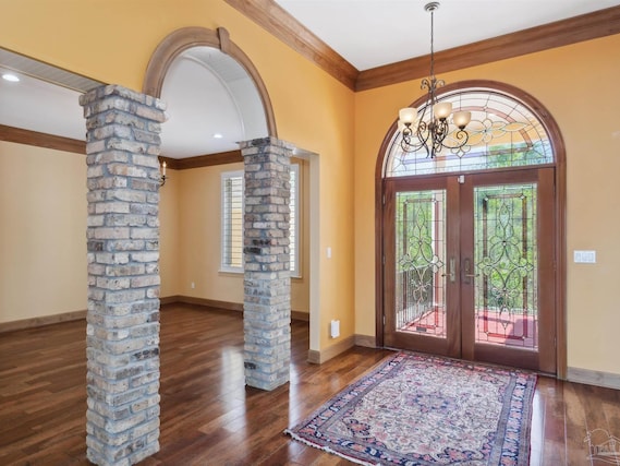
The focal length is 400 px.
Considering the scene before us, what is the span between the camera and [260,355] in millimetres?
3563

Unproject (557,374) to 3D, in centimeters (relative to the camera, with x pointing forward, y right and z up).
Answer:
(394, 241, -138)

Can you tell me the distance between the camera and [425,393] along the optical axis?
137 inches

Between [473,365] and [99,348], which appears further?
[473,365]

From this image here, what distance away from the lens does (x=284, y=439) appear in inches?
106

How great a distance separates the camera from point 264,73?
139 inches

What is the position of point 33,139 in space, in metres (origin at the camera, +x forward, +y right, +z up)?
(5.97, -4.27, 1.45)

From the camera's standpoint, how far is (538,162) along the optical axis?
4.09 metres

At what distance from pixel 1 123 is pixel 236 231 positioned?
3961mm

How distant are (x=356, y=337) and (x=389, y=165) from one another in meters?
2.19

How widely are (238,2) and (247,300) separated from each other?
253cm

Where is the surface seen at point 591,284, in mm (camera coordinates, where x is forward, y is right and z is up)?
(3821, 2641, -482)

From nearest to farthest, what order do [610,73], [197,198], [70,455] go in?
[70,455], [610,73], [197,198]

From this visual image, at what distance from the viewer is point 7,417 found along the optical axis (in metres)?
3.00

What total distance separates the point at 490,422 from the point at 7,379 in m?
4.41

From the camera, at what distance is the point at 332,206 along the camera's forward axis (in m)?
4.61

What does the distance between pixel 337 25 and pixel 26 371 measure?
469 centimetres

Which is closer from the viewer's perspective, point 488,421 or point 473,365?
point 488,421

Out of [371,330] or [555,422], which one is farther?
[371,330]

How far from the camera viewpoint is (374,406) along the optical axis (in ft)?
10.6

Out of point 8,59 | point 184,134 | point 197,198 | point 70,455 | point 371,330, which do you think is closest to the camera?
point 8,59

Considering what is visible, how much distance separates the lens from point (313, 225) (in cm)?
441

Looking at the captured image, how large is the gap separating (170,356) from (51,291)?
303 cm
